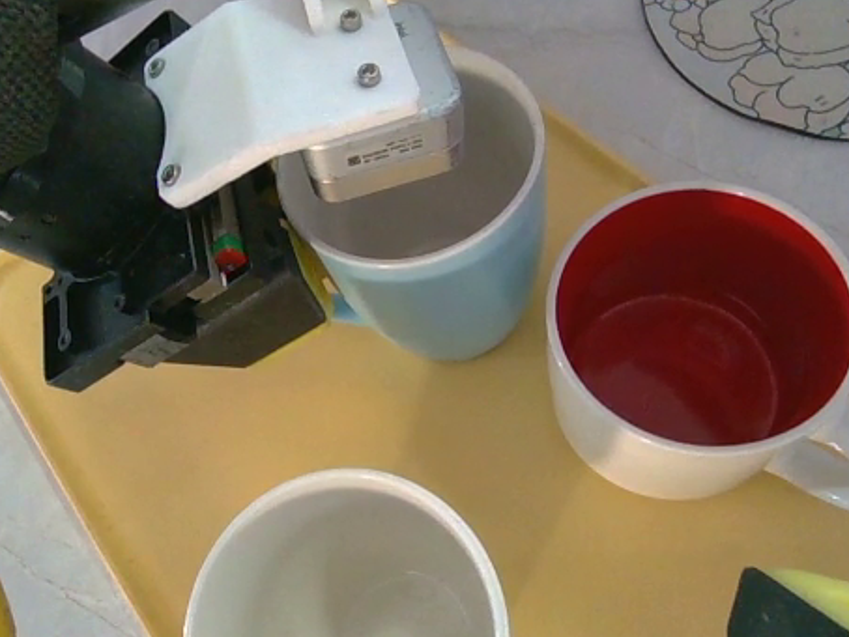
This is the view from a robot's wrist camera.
Measured against the red-lined mug, the light blue cup seen at (432, 260) falls to the left in the image.
Horizontal side of the yellow tray seen at (619, 581) where the fingertips appear: left
Moving the red-lined mug over to the plain white cup seen at (350, 628) requires a horizontal shift in the frame to the left.
Toward the yellow tray seen at (619, 581), the red-lined mug must move in the image in this vertical direction: down.
Vertical direction in the photo, the yellow tray seen at (619, 581) to the light blue cup seen at (432, 260): up.
